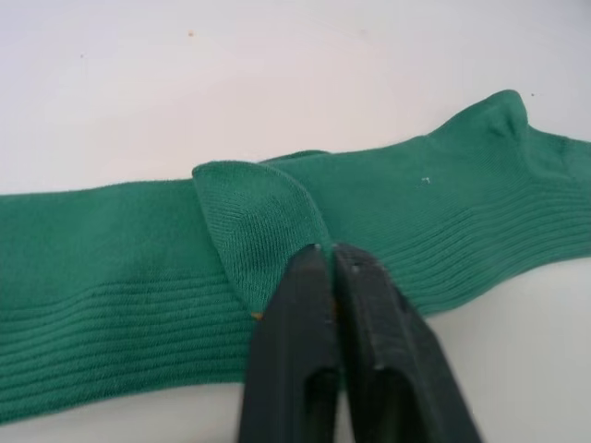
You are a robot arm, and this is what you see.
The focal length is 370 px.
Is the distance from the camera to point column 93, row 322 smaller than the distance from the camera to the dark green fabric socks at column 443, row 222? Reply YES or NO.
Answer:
YES.
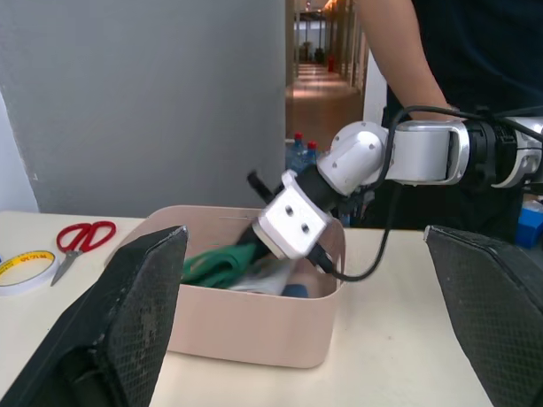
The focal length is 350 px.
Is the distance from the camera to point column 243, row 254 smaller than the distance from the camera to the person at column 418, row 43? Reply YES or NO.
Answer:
YES.
